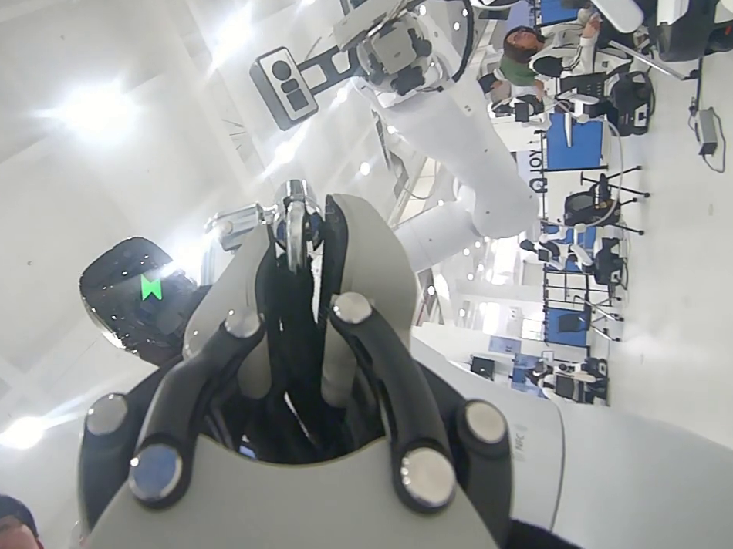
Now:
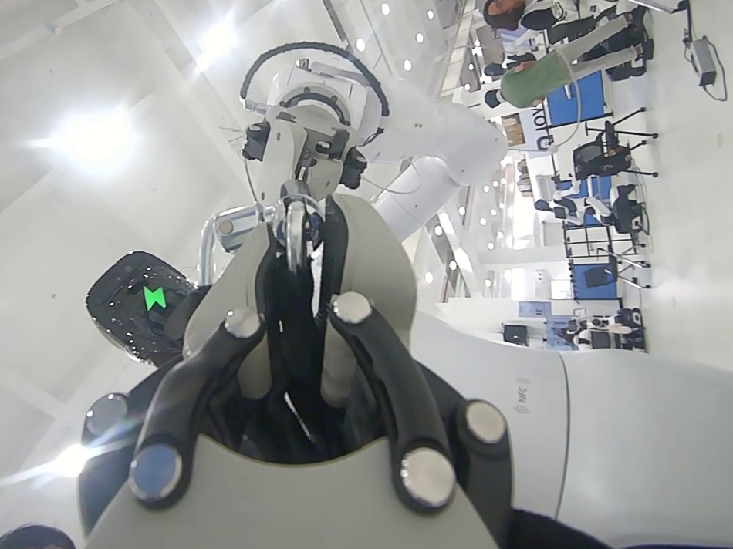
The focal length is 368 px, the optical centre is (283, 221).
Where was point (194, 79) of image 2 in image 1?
[207, 71]
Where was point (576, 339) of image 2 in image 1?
[541, 382]
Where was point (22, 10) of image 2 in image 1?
out of view
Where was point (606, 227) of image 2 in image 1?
[585, 275]
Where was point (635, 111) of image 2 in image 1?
[630, 168]
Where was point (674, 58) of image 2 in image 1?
[677, 123]
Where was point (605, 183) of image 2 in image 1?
[590, 233]
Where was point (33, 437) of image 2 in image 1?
out of view
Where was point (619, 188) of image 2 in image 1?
[604, 240]
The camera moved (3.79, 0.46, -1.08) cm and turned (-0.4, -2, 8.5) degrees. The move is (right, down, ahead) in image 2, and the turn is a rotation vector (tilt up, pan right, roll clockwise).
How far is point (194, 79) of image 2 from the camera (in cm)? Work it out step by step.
Match in image 1: (207, 71)
Lens distortion: small
Corrected for the turn = (207, 71) rotated by (0.4, 2, -8.5) degrees = (199, 81)
Disparity in x = 199 − 194 = 5 px, too small to triangulate
Depth ≈ 410.0 cm
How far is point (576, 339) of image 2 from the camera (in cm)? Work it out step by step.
Match in image 1: (541, 382)
Lens distortion: too large to triangulate
Depth ≈ 431.3 cm
